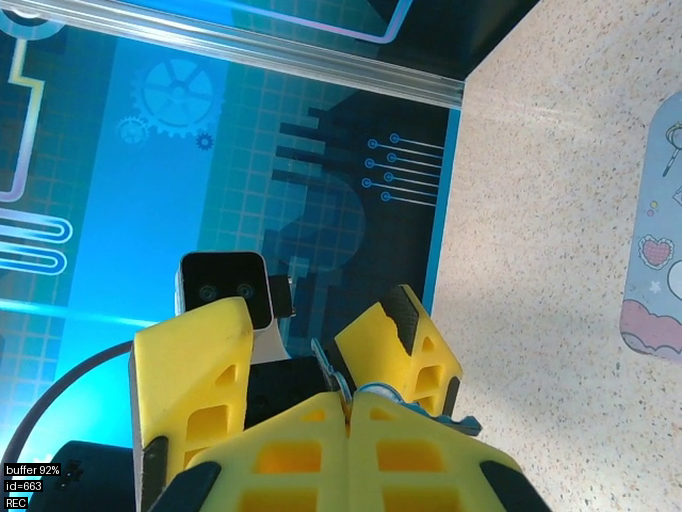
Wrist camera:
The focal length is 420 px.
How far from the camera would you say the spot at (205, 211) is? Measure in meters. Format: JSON {"answer_m": 0.727}
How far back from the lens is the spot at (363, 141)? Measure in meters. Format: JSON {"answer_m": 0.767}
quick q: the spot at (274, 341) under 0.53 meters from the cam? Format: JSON {"answer": true}
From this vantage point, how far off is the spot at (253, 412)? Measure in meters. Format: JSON {"answer_m": 0.173}
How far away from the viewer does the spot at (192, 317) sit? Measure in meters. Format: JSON {"answer_m": 0.113}
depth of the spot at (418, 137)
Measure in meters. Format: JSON {"answer_m": 0.781}
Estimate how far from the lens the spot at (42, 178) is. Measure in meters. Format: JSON {"answer_m": 0.688}
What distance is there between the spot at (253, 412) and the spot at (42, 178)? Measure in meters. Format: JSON {"answer_m": 0.721}
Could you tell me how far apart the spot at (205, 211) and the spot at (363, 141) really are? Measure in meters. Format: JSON {"answer_m": 0.312}
